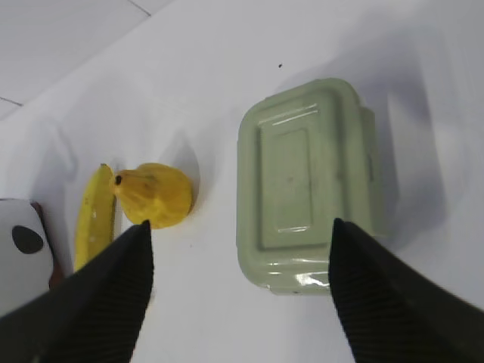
[request] left or right to line up w/ the pear @ x=155, y=193? Don't guess: give 'None' if it isn't shown.
[reply] Left, judging by the image.
